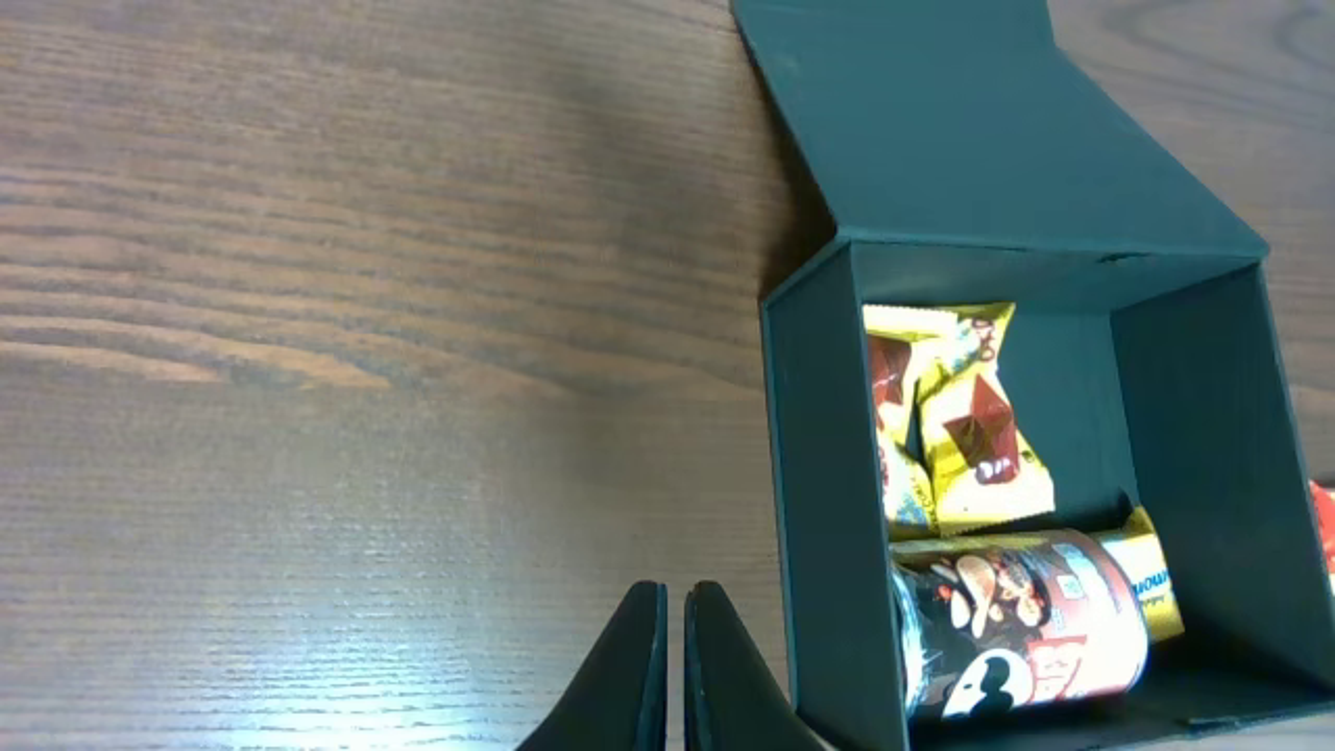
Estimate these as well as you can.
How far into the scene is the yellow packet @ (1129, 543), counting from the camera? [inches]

roughly 11.9 inches

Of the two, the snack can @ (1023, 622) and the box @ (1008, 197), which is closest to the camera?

the snack can

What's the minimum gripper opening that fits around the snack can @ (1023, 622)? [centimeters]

roughly 6.0 centimeters

